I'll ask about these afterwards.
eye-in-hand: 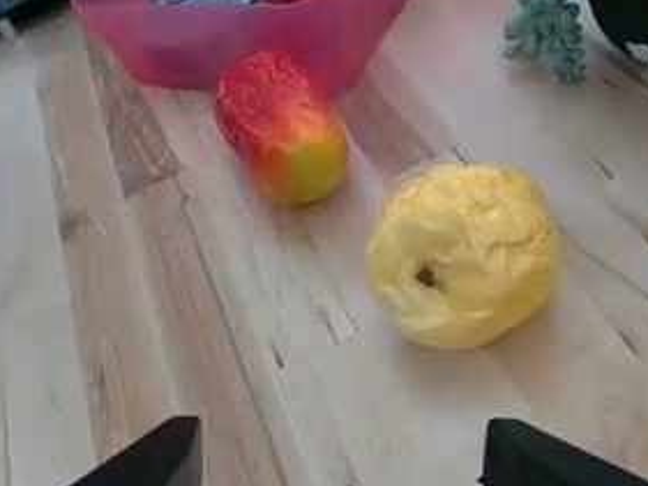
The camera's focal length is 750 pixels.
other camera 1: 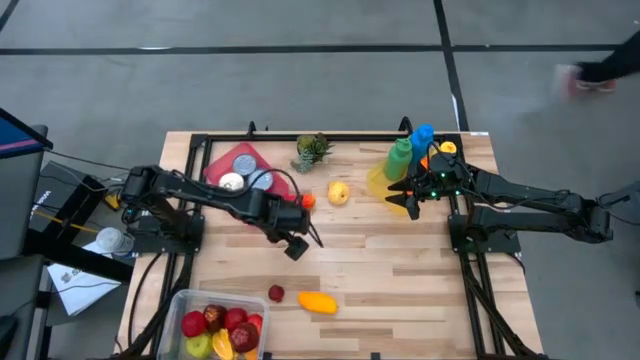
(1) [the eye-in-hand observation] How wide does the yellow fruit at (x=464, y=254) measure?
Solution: 0.071 meters
